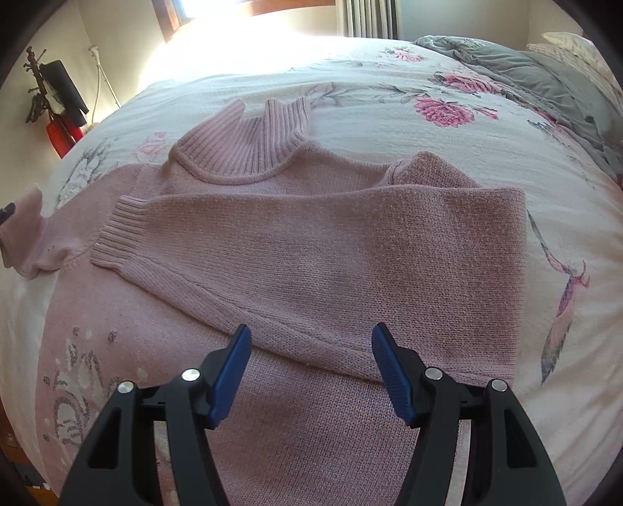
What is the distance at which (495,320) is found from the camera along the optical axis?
11.7cm

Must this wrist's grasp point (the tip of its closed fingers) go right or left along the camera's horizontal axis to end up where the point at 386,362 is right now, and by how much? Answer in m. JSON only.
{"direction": "right", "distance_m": 0.031}

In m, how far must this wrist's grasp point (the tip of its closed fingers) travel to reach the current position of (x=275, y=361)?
0.042

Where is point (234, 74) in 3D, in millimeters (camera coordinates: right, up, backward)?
(-176, 438, -397)

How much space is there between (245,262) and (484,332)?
0.181 metres

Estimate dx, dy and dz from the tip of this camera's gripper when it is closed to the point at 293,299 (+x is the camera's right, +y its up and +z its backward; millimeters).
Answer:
(-13, 13, -34)

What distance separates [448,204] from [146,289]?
25.8 centimetres

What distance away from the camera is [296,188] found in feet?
0.672

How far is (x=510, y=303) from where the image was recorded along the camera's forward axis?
0.374 ft

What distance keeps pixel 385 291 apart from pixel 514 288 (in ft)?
0.303

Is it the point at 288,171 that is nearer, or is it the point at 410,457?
the point at 410,457

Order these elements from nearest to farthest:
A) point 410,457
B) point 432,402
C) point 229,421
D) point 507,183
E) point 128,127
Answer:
point 432,402, point 410,457, point 229,421, point 507,183, point 128,127

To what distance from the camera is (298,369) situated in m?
0.144

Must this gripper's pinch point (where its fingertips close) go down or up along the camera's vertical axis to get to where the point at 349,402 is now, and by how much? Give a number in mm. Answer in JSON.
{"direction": "down", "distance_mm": 47}

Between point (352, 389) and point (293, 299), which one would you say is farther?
point (293, 299)

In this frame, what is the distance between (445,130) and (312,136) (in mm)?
150

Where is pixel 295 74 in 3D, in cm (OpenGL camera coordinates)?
(-3.1, 37.1, -35.6)

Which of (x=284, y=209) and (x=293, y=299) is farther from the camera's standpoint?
(x=284, y=209)

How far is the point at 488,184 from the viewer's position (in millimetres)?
163

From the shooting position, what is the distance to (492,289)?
12.2 centimetres

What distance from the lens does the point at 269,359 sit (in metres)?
0.150

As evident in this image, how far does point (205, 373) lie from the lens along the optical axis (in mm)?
77

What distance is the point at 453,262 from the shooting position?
0.136 metres

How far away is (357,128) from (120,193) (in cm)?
31.3

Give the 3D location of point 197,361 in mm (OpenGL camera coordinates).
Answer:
(-82, -70, -149)

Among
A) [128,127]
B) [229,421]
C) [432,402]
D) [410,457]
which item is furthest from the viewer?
[128,127]

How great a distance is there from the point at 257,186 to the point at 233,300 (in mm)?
111
